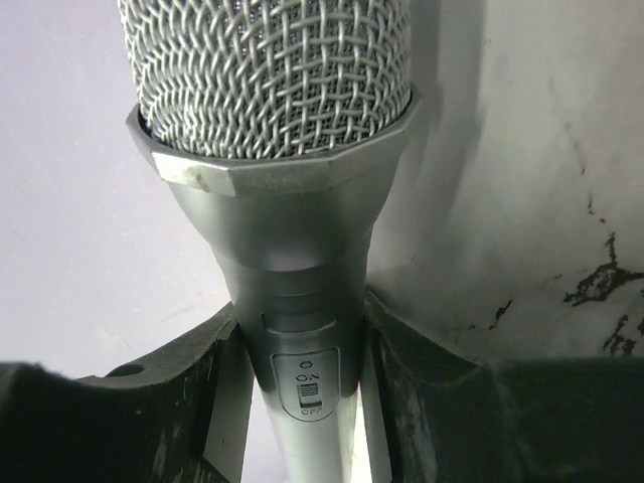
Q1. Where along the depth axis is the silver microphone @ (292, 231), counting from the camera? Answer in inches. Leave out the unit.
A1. 2.8

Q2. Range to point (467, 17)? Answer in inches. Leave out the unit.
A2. 2.5

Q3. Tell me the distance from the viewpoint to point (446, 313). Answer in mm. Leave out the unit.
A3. 109

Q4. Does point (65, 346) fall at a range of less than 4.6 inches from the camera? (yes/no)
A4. No

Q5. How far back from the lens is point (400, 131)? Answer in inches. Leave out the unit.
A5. 2.6

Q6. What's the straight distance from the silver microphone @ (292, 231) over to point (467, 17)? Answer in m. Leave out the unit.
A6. 0.046

